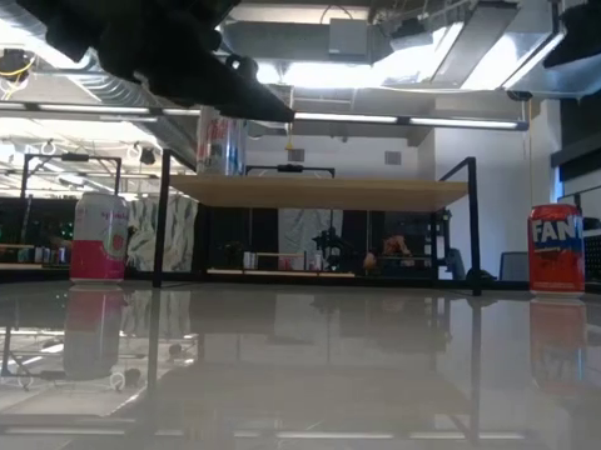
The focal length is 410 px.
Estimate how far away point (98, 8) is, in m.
0.332
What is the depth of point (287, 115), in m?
0.362
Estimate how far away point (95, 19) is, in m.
0.334
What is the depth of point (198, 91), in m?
0.297
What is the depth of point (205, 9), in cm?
33.9
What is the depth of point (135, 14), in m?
0.252
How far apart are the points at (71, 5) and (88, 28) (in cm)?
2.2
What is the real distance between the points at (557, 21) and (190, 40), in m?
0.390
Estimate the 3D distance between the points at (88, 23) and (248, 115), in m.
0.147
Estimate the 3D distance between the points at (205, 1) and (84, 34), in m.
0.110
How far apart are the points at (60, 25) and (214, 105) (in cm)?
13.9
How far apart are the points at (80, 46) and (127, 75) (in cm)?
15.4
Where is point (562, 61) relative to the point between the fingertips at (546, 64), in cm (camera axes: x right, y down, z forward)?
0.6, 0.8, -2.8
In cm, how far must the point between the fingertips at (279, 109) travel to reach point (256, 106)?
3.5
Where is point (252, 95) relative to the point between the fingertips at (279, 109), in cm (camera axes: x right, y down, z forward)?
-1.7, -0.1, -3.4
